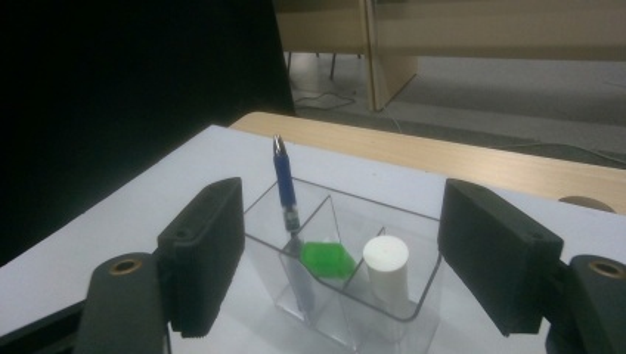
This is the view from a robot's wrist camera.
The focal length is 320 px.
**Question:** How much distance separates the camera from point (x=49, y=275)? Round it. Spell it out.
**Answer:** thirty-six centimetres

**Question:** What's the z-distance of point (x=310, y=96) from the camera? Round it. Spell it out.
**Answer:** two hundred twenty-three centimetres

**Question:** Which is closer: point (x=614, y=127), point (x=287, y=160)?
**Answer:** point (x=287, y=160)

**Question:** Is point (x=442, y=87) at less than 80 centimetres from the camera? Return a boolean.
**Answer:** false

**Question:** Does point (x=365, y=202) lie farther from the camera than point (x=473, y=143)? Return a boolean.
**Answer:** false

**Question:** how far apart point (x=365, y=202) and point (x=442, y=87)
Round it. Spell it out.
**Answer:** two hundred two centimetres

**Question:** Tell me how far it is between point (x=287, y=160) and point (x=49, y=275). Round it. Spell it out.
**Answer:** thirty-three centimetres

